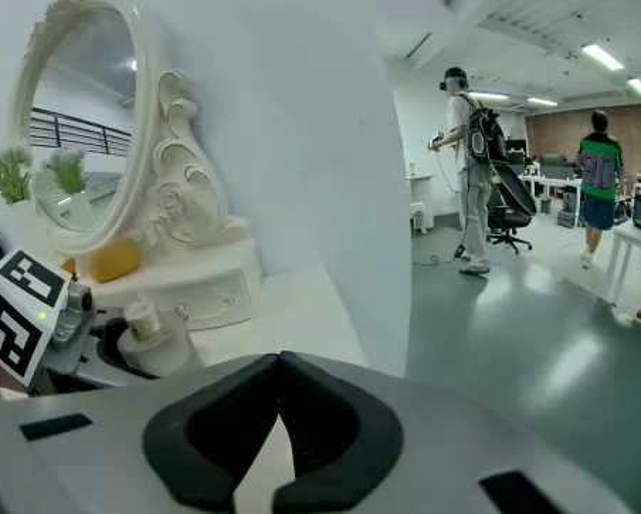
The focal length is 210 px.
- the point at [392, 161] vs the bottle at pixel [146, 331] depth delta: 0.246 m
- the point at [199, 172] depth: 0.305 m
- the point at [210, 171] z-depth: 0.315 m
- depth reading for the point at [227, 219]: 0.349 m
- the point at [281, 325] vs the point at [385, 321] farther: the point at [385, 321]
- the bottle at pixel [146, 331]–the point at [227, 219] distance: 0.248 m
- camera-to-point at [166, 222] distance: 0.321 m
